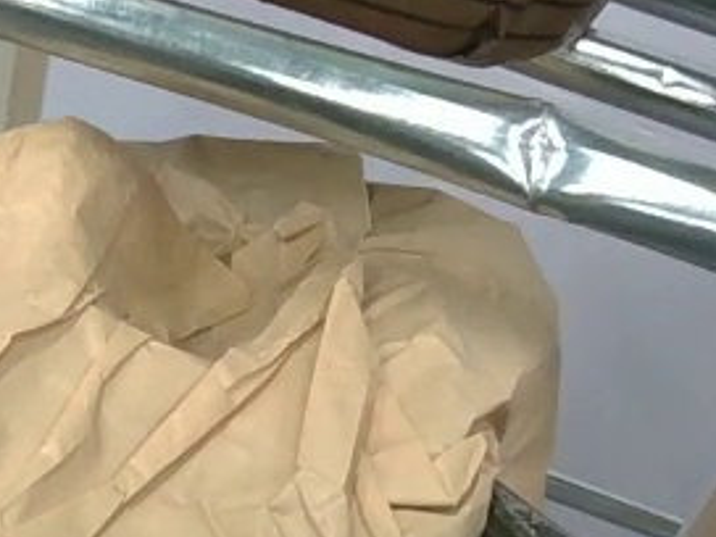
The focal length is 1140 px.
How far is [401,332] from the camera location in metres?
0.127

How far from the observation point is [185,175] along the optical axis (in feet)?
0.471

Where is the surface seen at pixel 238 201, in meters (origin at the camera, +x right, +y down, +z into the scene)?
(-0.015, -0.008, 0.144)

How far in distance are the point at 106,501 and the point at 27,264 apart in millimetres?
28

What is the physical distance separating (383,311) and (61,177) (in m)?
0.039

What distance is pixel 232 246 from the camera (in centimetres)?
13.9

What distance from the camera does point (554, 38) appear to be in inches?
6.10

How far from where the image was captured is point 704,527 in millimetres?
253

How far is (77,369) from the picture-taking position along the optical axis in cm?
11.4

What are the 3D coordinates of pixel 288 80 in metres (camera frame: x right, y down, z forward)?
(-0.008, -0.021, 0.130)

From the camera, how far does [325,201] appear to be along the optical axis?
0.145 metres

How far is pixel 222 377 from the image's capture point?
4.55 inches

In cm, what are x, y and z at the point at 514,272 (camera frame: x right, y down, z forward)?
(1.8, 0.1, 14.2)

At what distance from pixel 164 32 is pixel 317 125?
20 millimetres

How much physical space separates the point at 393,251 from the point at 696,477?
460mm

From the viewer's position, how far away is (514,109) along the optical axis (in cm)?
13.1

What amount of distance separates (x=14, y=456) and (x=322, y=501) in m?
0.031
